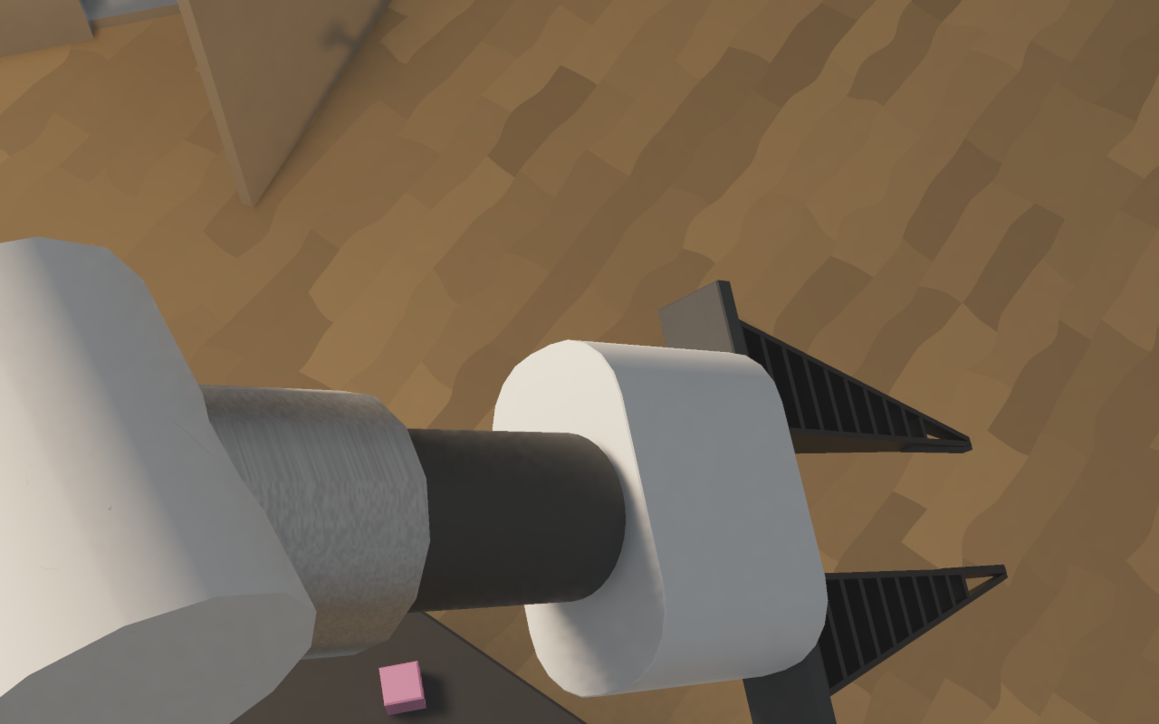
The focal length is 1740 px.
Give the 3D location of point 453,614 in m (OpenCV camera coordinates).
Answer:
(-0.119, 0.237, 1.637)

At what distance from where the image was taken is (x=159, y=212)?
6.012 feet

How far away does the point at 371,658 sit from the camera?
2.869 feet

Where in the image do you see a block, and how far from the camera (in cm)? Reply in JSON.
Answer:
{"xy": [402, 688], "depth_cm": 84.8}

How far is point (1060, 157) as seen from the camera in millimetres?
1870

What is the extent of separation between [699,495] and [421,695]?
457 millimetres

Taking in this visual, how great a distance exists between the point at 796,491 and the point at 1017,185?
4.858 ft

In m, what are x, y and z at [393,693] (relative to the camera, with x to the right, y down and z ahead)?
(-0.091, 0.162, 0.847)

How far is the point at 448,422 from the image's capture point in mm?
1726

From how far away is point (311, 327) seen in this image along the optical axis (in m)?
1.77

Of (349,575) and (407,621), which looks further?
(407,621)

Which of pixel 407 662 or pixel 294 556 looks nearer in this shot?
pixel 294 556

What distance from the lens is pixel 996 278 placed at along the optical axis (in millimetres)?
1802

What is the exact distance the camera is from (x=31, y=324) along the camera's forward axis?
309mm

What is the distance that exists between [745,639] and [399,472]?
0.372 feet

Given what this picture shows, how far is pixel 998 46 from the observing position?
1.93 m

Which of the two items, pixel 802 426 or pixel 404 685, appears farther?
pixel 404 685
